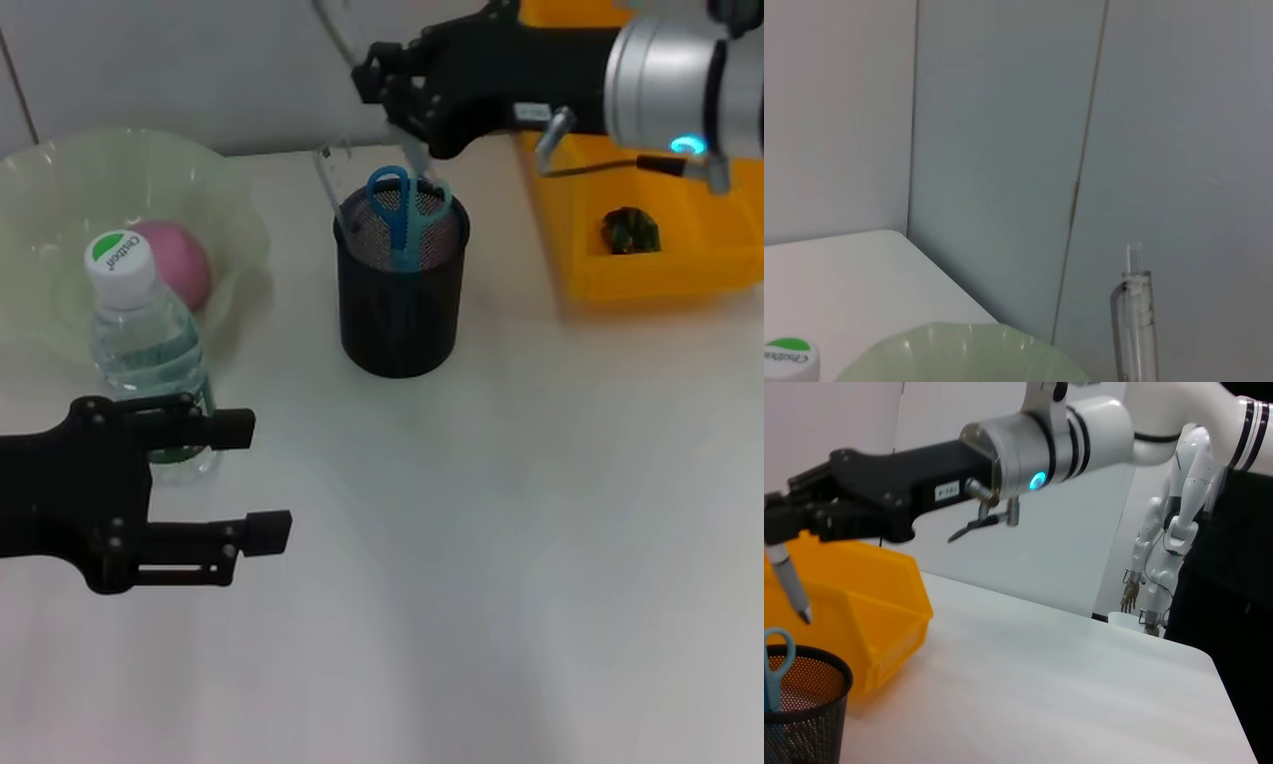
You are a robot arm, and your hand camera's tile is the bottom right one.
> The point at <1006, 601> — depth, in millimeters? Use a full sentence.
Measured from the camera, the point at <1006, 601> is 824 millimeters away.
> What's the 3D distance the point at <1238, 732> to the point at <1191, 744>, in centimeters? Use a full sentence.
The distance from the point at <1238, 732> to the point at <1191, 744> is 8.6 centimeters.
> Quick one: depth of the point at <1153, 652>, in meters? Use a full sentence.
The point at <1153, 652> lies at roughly 0.752 meters from the camera.
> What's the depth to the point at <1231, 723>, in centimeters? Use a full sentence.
The z-distance from the camera to the point at <1231, 723> is 59.4 centimeters.
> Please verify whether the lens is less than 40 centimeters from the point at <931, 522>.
No.
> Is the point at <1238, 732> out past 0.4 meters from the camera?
Yes.
